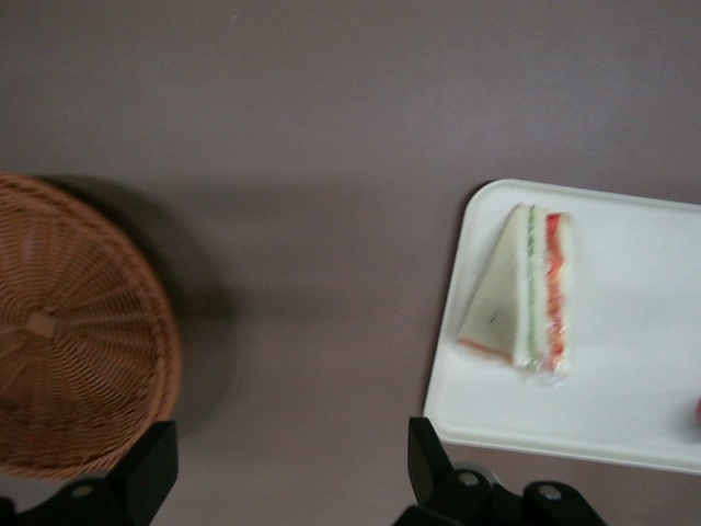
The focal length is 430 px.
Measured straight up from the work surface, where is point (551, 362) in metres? 0.024 m
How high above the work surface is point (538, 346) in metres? 0.025 m
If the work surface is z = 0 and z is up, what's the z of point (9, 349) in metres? 0.018 m
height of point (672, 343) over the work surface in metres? 0.000 m
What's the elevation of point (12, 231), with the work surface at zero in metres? 0.019 m
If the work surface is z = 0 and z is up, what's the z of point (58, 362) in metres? 0.018 m
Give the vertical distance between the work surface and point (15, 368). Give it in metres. 0.019 m
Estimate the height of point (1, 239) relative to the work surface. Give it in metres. 0.019 m
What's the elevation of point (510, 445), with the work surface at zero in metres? 0.000 m
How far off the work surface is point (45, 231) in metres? 0.019 m
